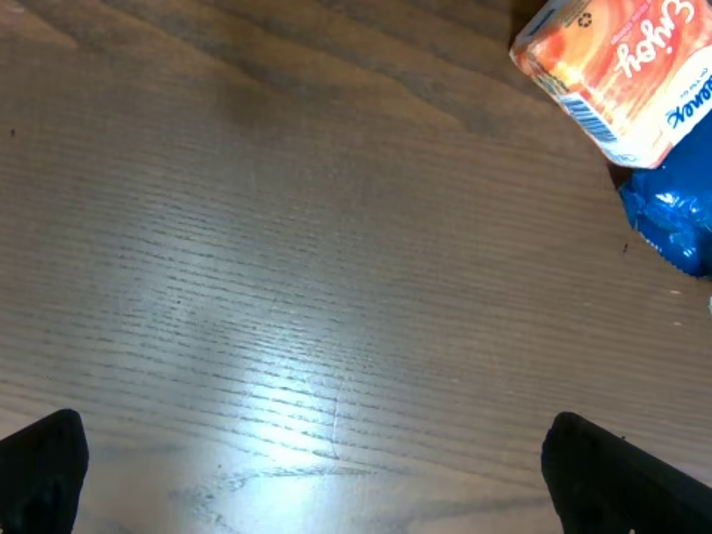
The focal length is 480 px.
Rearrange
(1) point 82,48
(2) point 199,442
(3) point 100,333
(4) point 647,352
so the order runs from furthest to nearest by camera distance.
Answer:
1. (4) point 647,352
2. (2) point 199,442
3. (3) point 100,333
4. (1) point 82,48

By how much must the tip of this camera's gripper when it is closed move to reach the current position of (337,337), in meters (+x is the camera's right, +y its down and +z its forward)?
(0.000, 0.001, 0.144)

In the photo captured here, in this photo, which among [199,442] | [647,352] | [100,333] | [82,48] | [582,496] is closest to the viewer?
[582,496]

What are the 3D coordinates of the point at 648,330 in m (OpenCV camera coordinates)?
(0.151, 0.033, 0.264)

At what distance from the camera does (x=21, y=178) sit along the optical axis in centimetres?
19.3

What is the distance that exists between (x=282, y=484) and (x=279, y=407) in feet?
0.163

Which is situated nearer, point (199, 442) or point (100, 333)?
point (100, 333)

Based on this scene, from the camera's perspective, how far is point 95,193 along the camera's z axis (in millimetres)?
200

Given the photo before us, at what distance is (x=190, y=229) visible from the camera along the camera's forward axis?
0.211 meters

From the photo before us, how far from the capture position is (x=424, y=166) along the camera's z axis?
219 millimetres

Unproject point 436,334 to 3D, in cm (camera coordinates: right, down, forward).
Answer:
(4.0, 3.4, 24.6)

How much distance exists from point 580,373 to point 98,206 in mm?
254

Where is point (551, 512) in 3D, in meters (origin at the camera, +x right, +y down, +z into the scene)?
(0.114, 0.145, 0.293)

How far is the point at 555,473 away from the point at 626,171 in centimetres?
18.2

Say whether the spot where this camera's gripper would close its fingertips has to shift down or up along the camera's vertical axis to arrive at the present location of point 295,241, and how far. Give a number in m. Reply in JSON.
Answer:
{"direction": "up", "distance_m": 0.046}

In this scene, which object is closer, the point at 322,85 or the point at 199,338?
the point at 322,85

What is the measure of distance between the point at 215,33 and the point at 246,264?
0.098m

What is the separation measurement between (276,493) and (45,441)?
205mm

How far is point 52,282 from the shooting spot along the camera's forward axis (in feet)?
0.684

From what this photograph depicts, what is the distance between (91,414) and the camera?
0.232 metres

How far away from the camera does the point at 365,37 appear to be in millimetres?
199

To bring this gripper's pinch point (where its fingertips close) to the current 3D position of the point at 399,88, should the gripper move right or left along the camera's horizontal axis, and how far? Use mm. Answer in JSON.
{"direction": "right", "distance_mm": 28}

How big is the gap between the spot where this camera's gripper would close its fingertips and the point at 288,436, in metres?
0.169

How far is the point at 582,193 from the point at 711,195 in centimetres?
4.7

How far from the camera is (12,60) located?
7.06 inches

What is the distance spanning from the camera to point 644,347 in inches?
10.49

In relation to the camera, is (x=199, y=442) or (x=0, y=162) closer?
(x=0, y=162)
